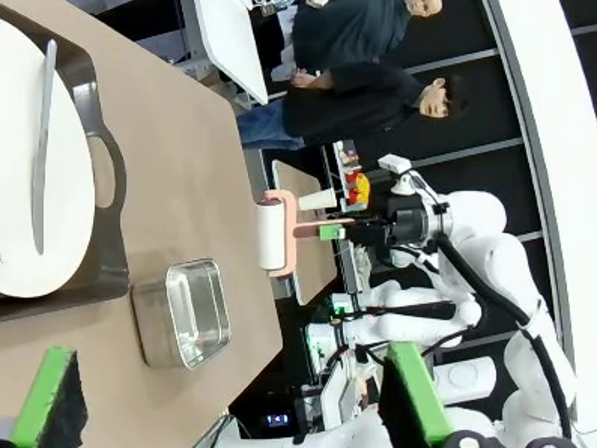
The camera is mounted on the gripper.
Would you say point 298,348 is behind point 591,182, depth-wise, from the camera's view? Answer yes or no.
no
distance camera point 15,373
39.6 cm
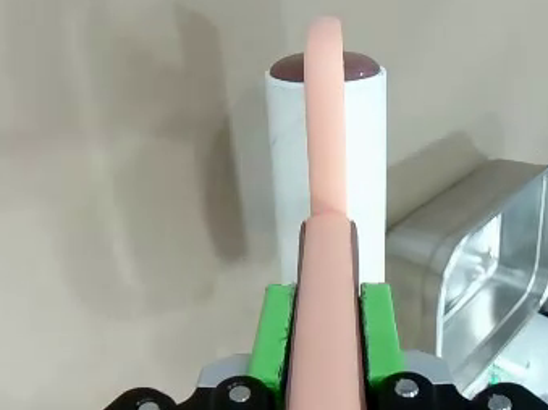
Would you say point 476,176 is behind point 283,368, depth-wise, from the camera's view? Answer yes or no.
yes
distance camera point 442,13
33.6 cm
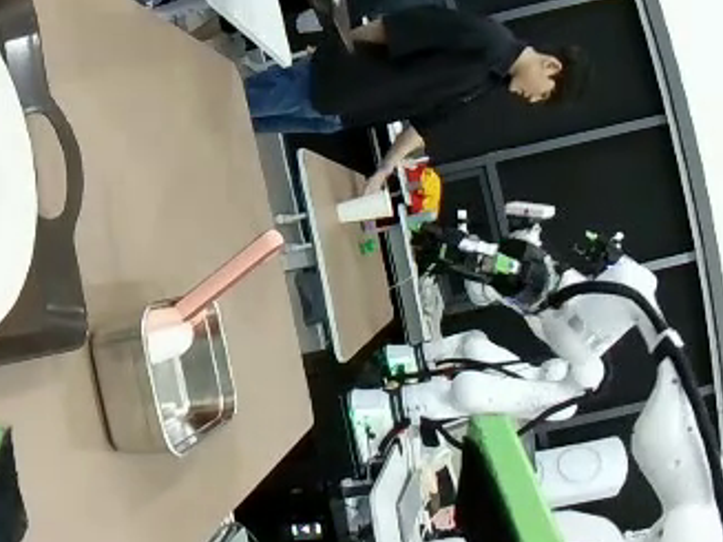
Would you say point 262,27 is behind point 317,441, depth-wise, from the camera's view? Answer yes or no.
no
distance camera point 93,228
66.0 cm
